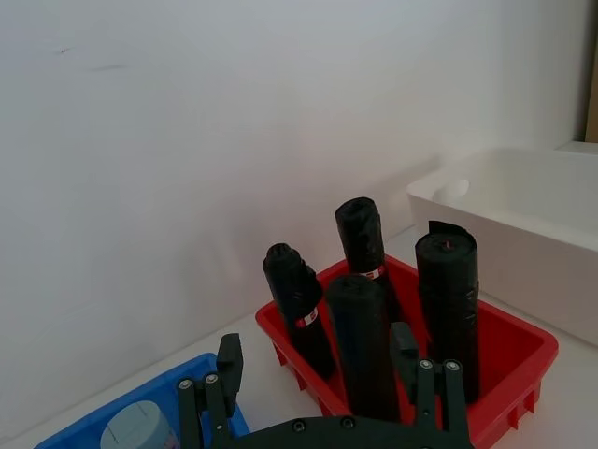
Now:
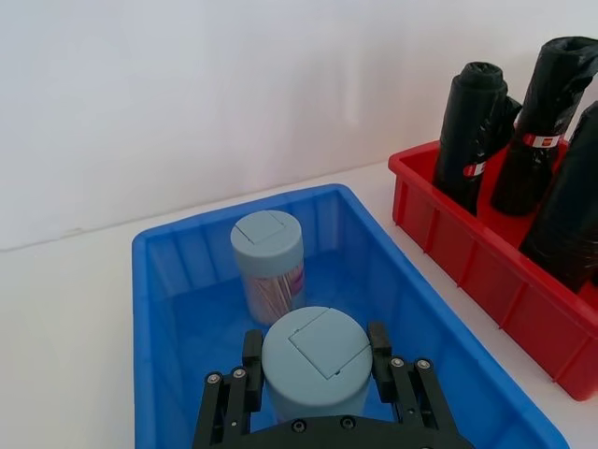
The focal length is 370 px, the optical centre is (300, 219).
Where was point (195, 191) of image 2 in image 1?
[112, 371]
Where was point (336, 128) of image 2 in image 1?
[227, 285]
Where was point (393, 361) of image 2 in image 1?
on the gripper
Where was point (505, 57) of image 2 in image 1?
[356, 191]
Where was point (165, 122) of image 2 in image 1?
[70, 326]
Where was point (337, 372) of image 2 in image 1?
out of view
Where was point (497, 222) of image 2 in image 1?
hidden
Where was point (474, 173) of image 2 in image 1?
[306, 323]
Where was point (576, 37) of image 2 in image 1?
[359, 199]
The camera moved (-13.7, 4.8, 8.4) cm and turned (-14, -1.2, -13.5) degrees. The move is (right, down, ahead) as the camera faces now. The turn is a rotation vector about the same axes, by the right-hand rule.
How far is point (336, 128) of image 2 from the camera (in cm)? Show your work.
In image 1: (227, 285)
Lens distortion: small
With the camera's turn undone = (227, 285) rotated by (14, 1.2, 13.5) degrees = (233, 177)
Shift in x = 233 - 336 = -103 px
Pixels from centre = 233 - 300 = -67 px
Depth = (focal length × move right - pixels from centre × move ahead) / shift = (370 × (-13.7) - (-67) × 8.4) / (-103) = (-5069 - (-562.8)) / (-103) = -4506.2 / (-103) = 43.7 cm
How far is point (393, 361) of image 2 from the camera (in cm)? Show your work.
In image 1: it moves with the camera, so can't triangulate
Depth ≈ 16.2 cm
